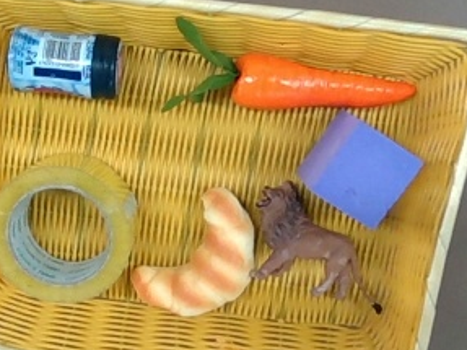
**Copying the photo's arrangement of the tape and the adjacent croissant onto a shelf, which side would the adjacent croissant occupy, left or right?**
right

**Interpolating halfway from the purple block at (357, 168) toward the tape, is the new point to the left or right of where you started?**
left

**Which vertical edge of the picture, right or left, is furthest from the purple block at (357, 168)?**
left

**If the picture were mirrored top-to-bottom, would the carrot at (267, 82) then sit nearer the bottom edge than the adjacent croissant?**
yes

